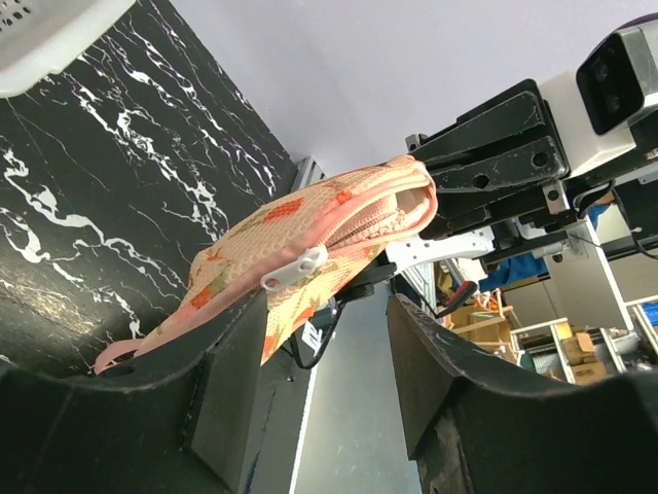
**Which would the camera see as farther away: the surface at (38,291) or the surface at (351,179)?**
the surface at (38,291)

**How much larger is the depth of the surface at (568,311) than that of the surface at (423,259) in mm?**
around 530 mm

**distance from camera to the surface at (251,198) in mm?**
around 575 mm

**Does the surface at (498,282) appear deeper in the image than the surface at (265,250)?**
yes

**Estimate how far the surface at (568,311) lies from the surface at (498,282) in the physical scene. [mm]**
around 440 mm

